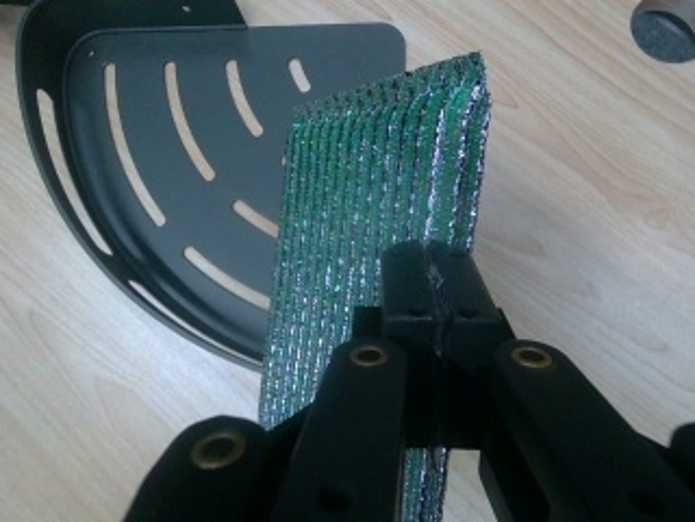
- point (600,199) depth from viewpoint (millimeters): 266
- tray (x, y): (131,153)
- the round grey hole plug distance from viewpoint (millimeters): 281
